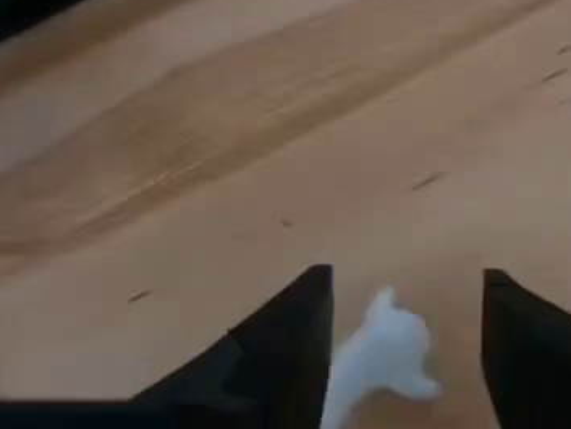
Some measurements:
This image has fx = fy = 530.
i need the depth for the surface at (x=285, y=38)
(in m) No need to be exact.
0.14 m.

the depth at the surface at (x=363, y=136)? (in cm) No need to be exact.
13 cm.

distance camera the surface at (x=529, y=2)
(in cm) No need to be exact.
13 cm.

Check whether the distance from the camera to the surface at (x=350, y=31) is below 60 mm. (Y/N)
N.

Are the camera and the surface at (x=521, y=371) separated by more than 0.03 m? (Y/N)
Y.

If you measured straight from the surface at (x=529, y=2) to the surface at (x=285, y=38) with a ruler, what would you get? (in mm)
67 mm.

